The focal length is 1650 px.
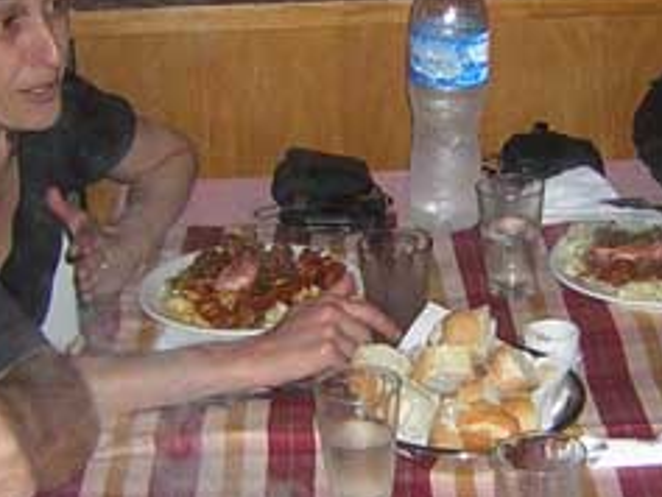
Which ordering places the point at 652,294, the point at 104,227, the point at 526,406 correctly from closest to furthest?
the point at 526,406
the point at 652,294
the point at 104,227

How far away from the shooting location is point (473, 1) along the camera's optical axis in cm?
297

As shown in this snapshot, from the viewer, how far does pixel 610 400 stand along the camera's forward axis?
195 cm

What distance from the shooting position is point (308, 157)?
2610mm

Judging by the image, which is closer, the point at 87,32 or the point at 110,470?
the point at 110,470

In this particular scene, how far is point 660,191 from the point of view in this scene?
2728 mm

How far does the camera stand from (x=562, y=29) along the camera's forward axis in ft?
9.96

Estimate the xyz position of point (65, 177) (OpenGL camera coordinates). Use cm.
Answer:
(-42, 11, -268)

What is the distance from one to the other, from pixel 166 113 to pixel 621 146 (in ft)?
2.83

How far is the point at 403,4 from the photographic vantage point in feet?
9.76

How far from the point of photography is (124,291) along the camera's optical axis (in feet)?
7.63

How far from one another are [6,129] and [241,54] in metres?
0.66

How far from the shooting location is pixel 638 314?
2174 mm

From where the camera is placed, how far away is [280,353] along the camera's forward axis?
6.55 ft

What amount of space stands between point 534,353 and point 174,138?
3.08 ft

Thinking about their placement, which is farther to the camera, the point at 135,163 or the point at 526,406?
the point at 135,163

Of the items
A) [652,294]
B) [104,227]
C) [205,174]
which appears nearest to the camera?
[652,294]

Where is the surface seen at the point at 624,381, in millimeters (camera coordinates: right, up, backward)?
(357, -162, -1998)

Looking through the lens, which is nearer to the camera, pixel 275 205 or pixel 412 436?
pixel 412 436

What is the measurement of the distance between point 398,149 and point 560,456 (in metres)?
1.59

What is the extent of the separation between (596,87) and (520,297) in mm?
927

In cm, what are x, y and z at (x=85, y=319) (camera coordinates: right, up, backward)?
(-34, -10, -230)

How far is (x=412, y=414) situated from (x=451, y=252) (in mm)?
595
